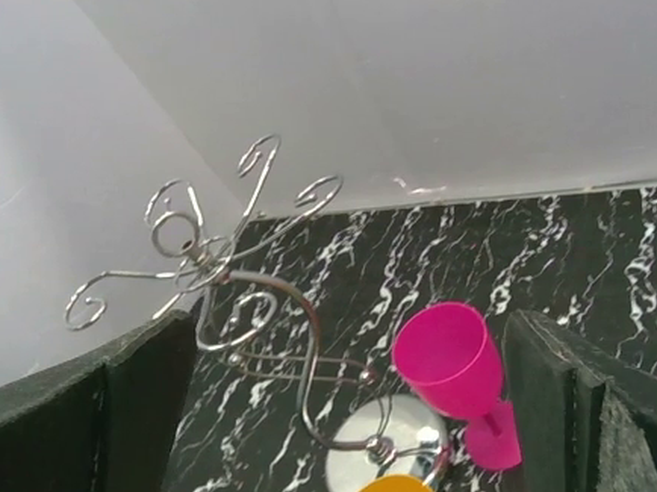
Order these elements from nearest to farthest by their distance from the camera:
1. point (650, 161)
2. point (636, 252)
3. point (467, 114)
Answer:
point (636, 252) → point (650, 161) → point (467, 114)

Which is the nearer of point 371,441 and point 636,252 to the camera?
point 371,441

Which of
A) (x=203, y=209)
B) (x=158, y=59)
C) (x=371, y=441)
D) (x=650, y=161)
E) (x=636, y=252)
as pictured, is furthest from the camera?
(x=203, y=209)

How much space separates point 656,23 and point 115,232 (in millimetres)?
810

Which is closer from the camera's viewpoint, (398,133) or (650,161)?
(650,161)

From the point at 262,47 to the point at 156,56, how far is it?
0.676ft

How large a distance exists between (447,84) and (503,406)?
1.369 feet

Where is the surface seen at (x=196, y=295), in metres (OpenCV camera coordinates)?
(-0.229, 0.087, 1.064)

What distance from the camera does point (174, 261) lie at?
3.484 ft

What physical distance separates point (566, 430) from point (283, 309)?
0.820 m

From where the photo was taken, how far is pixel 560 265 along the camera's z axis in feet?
2.262

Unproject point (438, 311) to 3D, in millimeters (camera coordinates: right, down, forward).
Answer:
(97, 57, 517)

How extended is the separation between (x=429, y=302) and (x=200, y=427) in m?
0.354

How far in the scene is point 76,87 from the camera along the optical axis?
0.939 metres

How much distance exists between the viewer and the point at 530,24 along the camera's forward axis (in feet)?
2.174

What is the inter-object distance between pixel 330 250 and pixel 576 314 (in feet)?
1.396

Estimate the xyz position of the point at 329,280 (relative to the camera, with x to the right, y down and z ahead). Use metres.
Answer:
(0.003, 0.052, 0.900)

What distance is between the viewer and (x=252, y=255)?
106.8 cm

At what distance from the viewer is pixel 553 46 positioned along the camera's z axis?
668 mm

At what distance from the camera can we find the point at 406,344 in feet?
1.697

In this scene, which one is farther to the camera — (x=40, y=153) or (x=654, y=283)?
(x=40, y=153)

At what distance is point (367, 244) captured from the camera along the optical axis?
0.916 meters

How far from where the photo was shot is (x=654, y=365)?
0.544m
